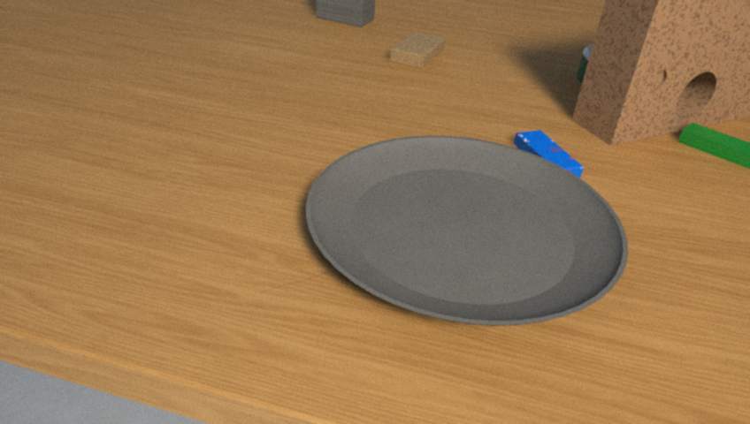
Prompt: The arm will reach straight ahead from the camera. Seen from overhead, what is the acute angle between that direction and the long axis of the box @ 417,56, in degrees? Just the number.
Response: 22

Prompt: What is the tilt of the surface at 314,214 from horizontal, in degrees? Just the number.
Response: 39

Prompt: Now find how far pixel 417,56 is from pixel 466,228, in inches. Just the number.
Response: 12

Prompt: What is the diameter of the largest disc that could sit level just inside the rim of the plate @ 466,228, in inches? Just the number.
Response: 8

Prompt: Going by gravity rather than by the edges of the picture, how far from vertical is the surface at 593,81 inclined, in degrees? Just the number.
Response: 0

